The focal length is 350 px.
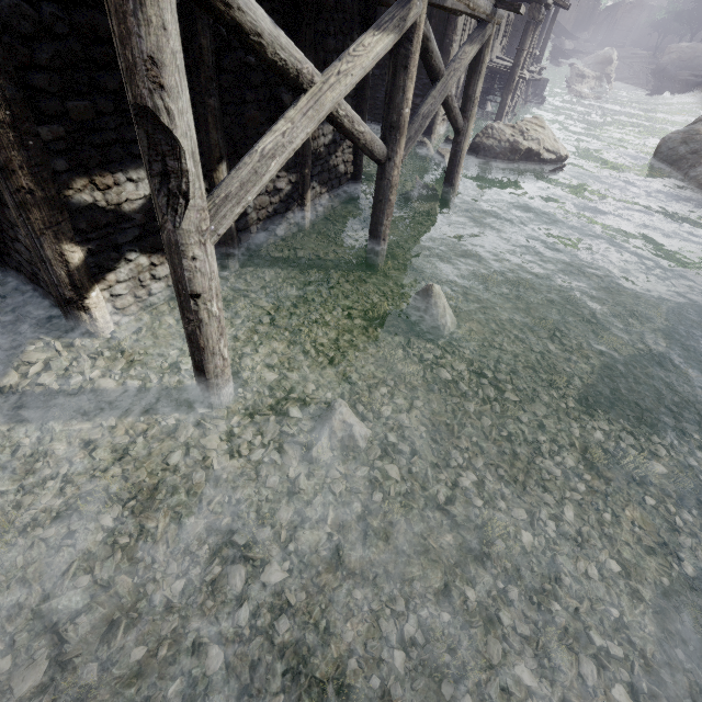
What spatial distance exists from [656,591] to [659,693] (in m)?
0.98

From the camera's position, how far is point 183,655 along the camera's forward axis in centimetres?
303

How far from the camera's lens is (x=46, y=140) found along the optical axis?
12.6ft

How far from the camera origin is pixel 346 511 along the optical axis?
13.5 feet

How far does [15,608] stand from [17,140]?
4.46 metres

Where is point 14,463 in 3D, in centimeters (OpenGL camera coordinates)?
(-370, -124, -386)

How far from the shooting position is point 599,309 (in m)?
8.10

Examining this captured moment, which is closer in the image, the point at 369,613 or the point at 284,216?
the point at 369,613

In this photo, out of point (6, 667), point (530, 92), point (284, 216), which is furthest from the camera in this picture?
point (530, 92)

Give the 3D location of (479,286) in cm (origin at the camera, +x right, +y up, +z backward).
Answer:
(298, 149, -812)

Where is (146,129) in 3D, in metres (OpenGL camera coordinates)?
(-1.60, 1.73, -2.75)

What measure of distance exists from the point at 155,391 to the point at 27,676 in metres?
2.87

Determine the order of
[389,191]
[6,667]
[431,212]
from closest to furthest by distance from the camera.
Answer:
[6,667] < [389,191] < [431,212]

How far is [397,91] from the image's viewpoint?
5801mm

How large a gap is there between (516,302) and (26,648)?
885cm

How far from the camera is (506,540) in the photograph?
414 centimetres

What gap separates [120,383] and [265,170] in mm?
3419

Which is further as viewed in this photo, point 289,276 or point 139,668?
point 289,276

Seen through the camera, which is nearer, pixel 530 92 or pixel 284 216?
pixel 284 216

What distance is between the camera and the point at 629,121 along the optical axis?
26.2m

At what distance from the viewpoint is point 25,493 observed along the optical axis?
12.1ft

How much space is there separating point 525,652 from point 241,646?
8.84 feet

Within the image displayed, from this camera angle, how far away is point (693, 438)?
5.66 meters
